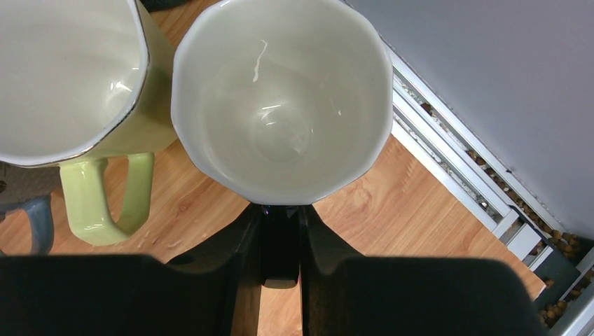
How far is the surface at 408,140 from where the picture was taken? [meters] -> 0.24 m
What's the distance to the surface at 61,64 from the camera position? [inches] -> 6 in
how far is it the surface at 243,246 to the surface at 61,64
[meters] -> 0.15 m
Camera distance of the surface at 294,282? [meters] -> 0.12 m
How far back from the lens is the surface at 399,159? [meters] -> 0.23 m
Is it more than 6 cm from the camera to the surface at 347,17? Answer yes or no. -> yes
